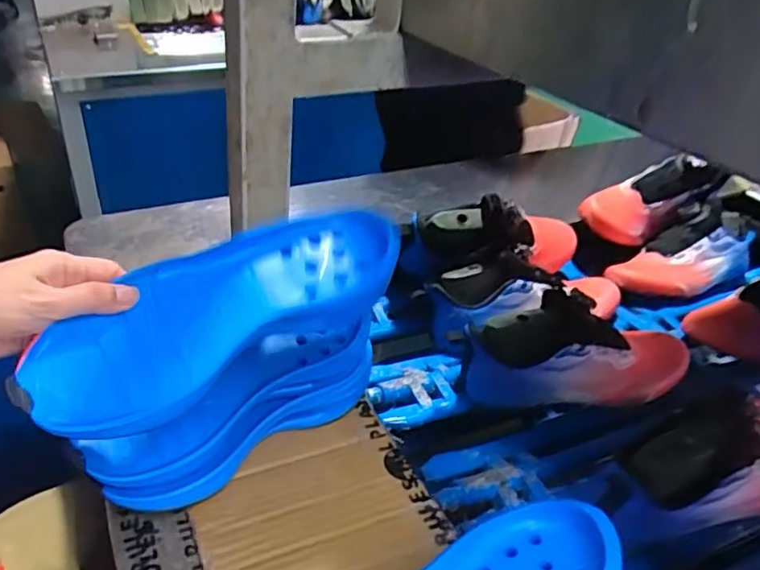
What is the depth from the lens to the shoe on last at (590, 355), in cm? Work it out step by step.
Opposite edges: (464, 362), (689, 355)
True size parallel to the image plane ≈ 22.7 cm
Apparent size = √((689 - 464)² + (362 - 355)²) = 225 px
Focal length ≈ 580 px
Depth = focal length × true size / apparent size = 580 × 22.7 / 225 = 58.5 cm
